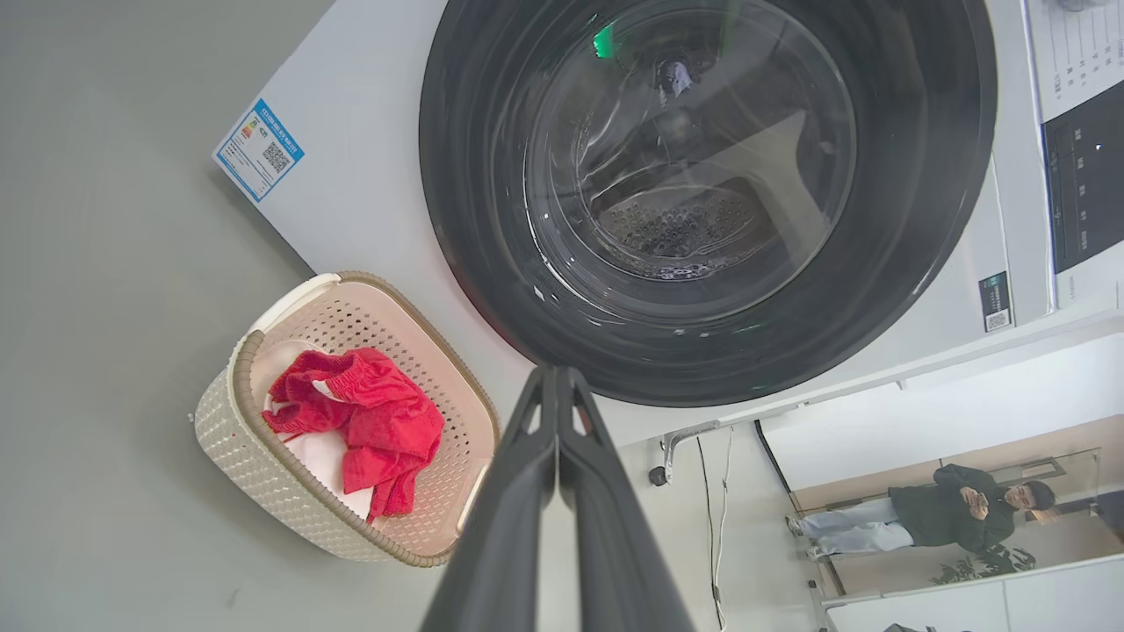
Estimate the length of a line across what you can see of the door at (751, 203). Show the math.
Actual span ≈ 44.1 cm
Edge pixels: (428, 203), (974, 203)
Span in the image = 974 - 428 = 546 px
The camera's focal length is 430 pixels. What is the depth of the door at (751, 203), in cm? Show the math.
Depth = focal length * actual span / span in the image = 430 * 44.1 / 546 = 34.7 cm
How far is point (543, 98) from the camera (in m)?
0.395
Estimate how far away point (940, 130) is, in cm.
29.0
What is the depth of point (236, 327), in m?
0.457
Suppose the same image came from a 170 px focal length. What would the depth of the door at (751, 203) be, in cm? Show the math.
Depth = focal length * actual span / span in the image = 170 * 44.1 / 546 = 13.7 cm
